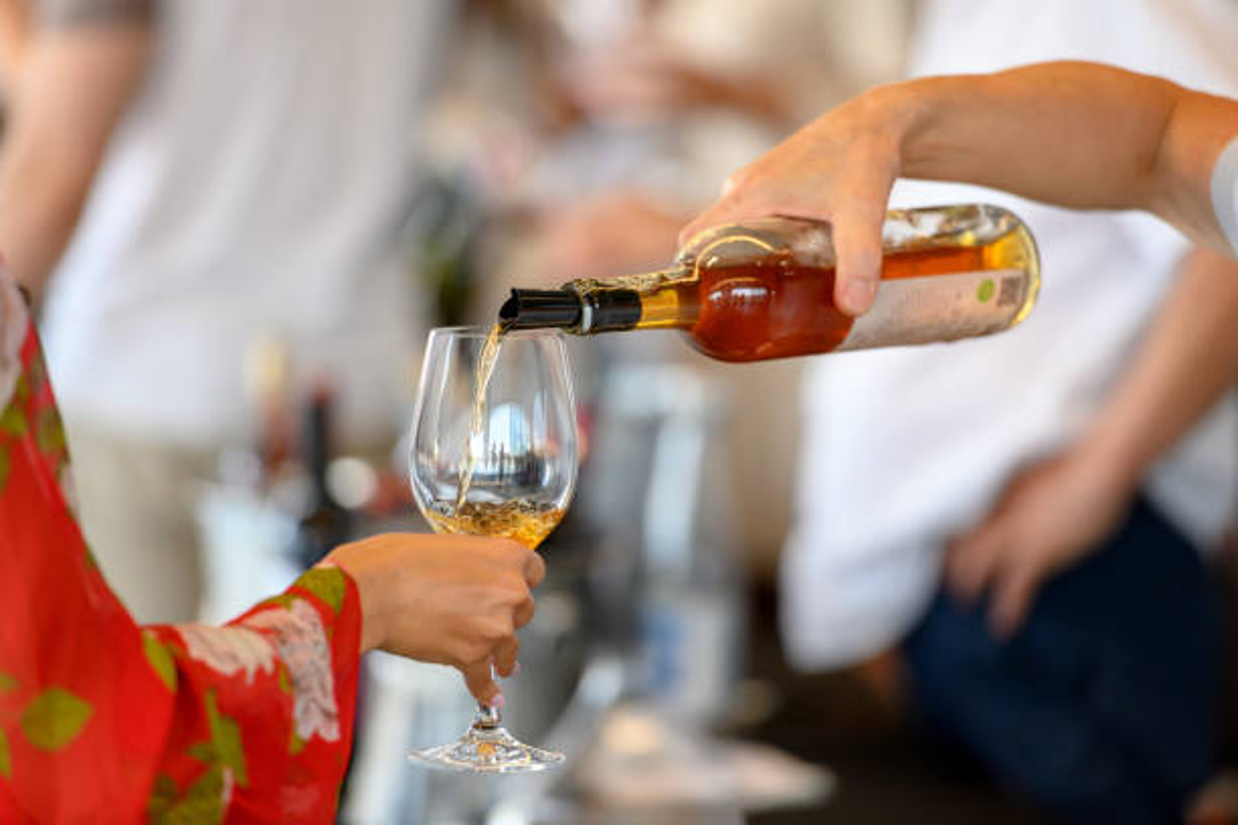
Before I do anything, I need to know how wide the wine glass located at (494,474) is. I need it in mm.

90

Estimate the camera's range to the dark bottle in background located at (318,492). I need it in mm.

1892

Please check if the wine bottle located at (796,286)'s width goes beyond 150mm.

No

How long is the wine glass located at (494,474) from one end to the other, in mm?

237

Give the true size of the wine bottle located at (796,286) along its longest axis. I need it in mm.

298

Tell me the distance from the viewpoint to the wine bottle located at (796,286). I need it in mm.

1192

